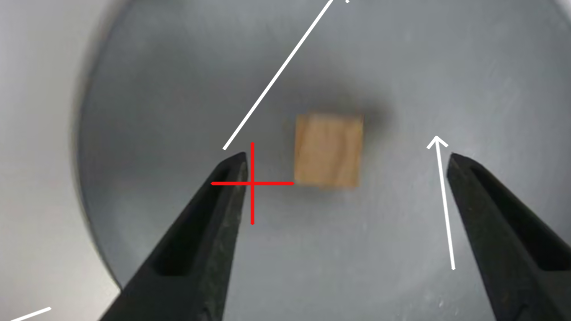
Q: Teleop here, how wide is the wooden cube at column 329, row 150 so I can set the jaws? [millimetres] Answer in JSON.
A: {"result_mm": 29}
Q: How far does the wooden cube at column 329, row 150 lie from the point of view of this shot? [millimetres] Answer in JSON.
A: {"result_mm": 159}
